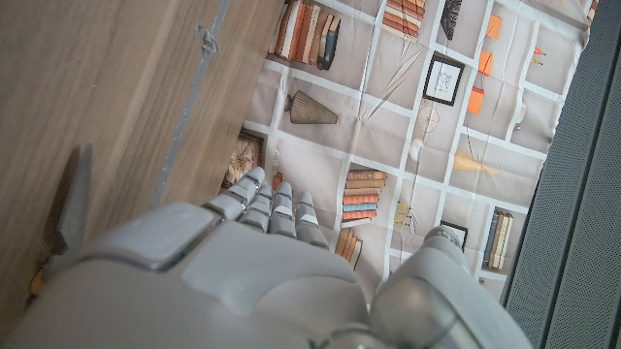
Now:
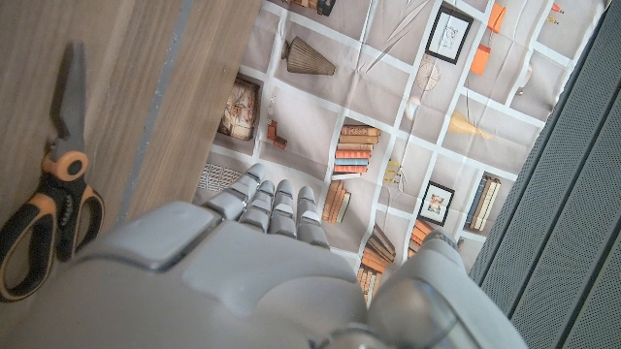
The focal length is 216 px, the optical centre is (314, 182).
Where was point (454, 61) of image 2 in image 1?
[451, 103]
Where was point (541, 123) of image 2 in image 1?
[543, 155]
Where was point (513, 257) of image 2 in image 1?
[531, 288]
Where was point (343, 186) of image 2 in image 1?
[354, 234]
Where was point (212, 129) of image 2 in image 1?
[216, 185]
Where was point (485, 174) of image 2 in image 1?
[496, 209]
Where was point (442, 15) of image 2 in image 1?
[435, 63]
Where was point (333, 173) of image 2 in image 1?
[342, 220]
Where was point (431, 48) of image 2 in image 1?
[428, 93]
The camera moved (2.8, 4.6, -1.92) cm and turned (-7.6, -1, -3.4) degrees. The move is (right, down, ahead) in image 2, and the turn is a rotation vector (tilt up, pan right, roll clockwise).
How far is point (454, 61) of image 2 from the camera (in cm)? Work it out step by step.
Same point in image 1: (451, 103)
Lens distortion: small, but non-square pixels can throw off triangulation
Estimated depth ≈ 58.6 cm
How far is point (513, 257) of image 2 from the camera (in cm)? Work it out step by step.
Same point in image 1: (531, 288)
Lens distortion: small, but non-square pixels can throw off triangulation
Estimated depth ≈ 120.5 cm
